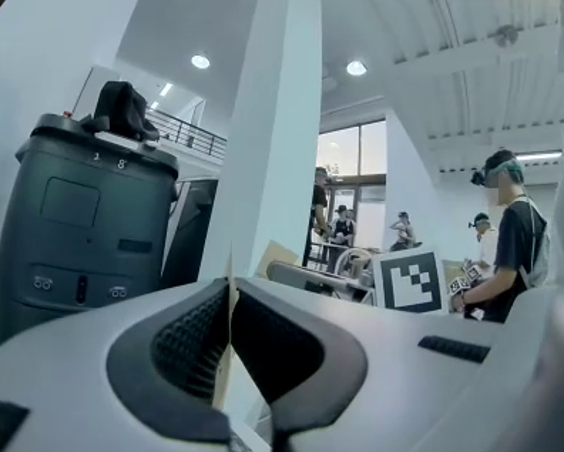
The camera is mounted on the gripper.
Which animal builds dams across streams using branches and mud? Beavers build dams across streams using branches and mud.
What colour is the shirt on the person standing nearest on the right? Black or very dark
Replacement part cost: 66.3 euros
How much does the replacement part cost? The replacement part costs 66.3 euros.
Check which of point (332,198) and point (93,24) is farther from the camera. point (332,198)
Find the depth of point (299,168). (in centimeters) 63
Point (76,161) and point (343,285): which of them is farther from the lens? point (76,161)
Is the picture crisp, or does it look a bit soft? It looks a bit soft, with fine details smeared in the background.
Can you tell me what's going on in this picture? A gripper's dark-padded jaws fill the foreground of a bright indoor space, with a large dark container on the left and several people, some wearing headgear, in the background.
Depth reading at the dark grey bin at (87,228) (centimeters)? 46
